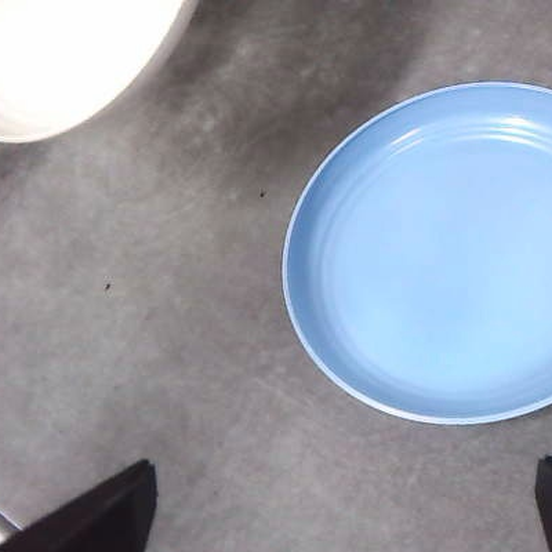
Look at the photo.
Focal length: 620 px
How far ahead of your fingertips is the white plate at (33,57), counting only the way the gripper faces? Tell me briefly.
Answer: About 28.2 centimetres along the axis.
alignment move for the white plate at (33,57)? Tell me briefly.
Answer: Roughly 17.7 centimetres left and 8.8 centimetres up.
